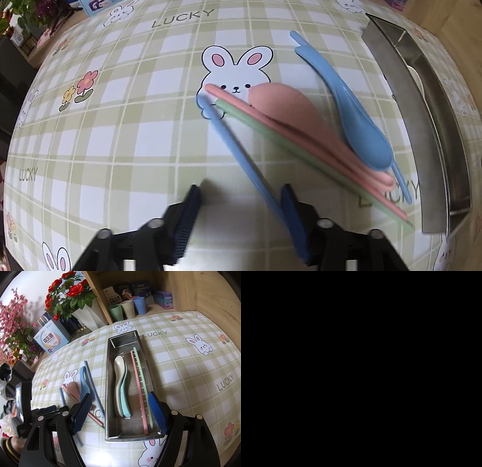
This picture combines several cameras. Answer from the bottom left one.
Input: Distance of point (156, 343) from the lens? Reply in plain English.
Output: Relative to the camera, point (156, 343) sits at a depth of 27.2 centimeters.
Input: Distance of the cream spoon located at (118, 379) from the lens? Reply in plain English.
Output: Relative to the camera, the cream spoon located at (118, 379) sits at a depth of 21.3 centimeters.
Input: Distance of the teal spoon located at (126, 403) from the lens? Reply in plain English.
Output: Relative to the camera, the teal spoon located at (126, 403) sits at a depth of 17.4 centimeters.
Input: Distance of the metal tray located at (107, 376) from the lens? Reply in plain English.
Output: Relative to the camera, the metal tray located at (107, 376) sits at a depth of 20.2 centimeters.
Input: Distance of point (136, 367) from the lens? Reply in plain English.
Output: Relative to the camera, point (136, 367) sits at a depth of 23.7 centimeters.
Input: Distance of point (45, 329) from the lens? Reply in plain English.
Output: Relative to the camera, point (45, 329) sits at a depth of 47.7 centimeters.
